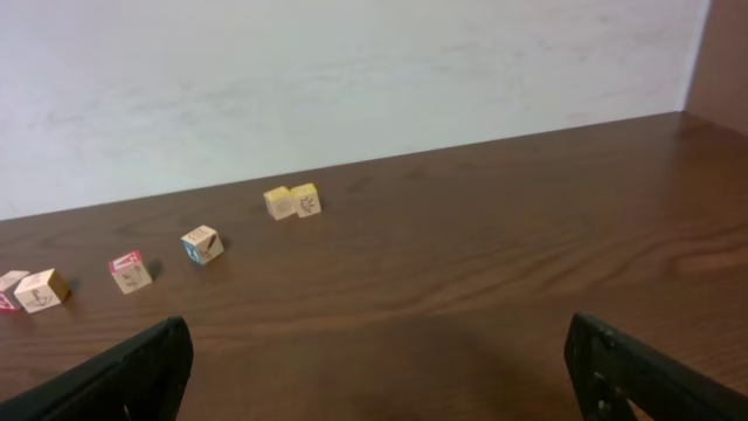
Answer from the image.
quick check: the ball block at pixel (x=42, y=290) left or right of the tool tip left
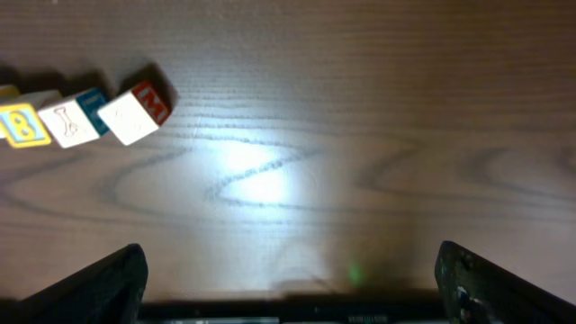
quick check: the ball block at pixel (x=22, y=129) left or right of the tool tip left
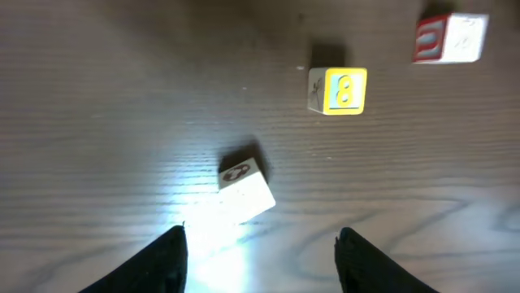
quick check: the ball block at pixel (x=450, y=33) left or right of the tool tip right
